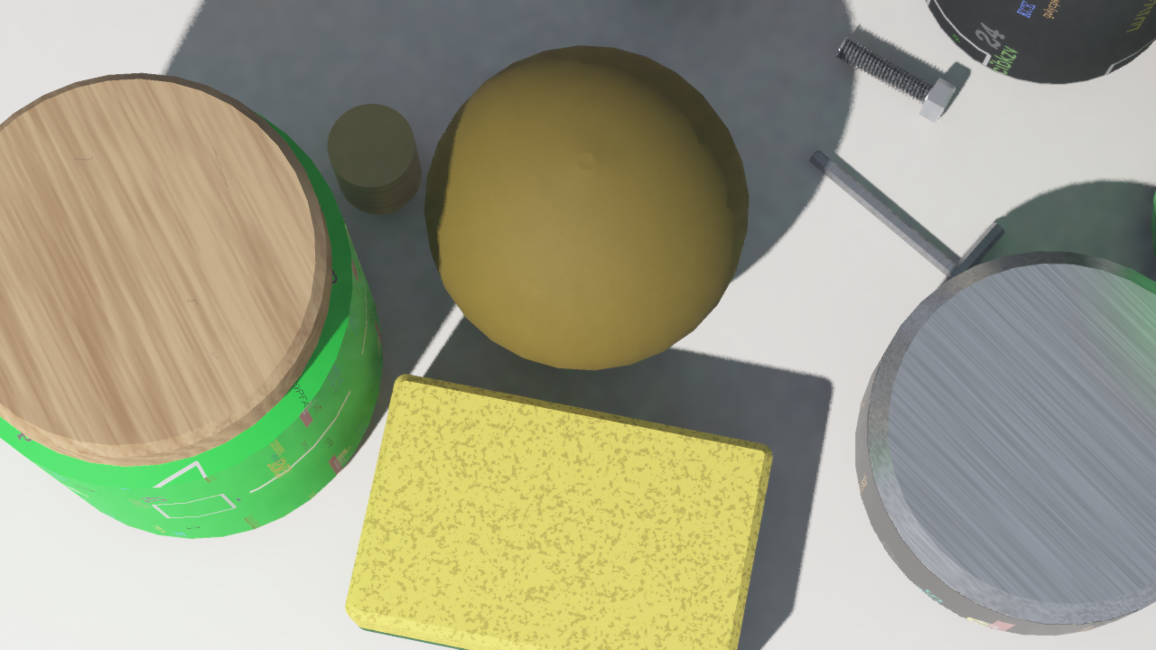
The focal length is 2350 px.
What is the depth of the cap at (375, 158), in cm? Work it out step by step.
Physical size ≈ 2.0 cm
Edges: (334, 172), (415, 145)
Size in the image = √((415 - 334)² + (172 - 145)²) = 85 px
Distance from the camera = focal length × physical size / size in the image = 2350 × 2.0 / 85 = 55.3 cm
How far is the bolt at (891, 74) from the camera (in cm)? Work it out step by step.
Physical size ≈ 3.0 cm
Edges: (840, 46), (946, 105)
Size in the image = √((946 - 840)² + (105 - 46)²) = 121 px
Distance from the camera = focal length × physical size / size in the image = 2350 × 3.0 / 121 = 58.3 cm
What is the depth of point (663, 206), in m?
0.501
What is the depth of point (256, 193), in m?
0.468
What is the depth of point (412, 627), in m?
0.521
